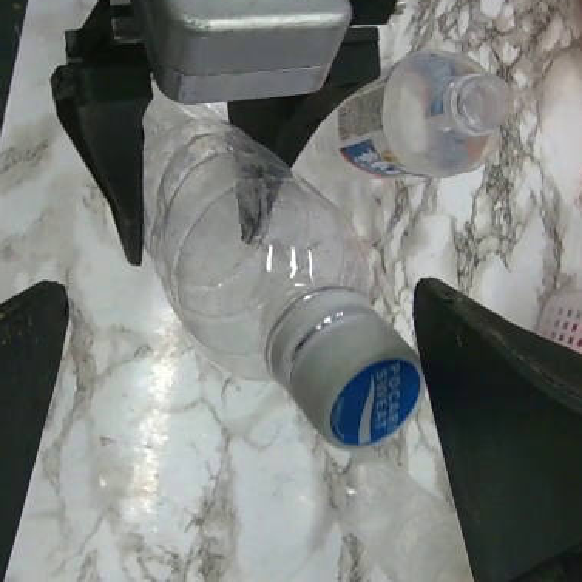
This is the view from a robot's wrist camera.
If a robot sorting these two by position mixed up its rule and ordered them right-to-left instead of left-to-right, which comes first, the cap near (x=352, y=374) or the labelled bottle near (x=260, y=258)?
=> The cap
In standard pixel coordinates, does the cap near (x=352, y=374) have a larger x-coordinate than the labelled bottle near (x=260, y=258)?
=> Yes
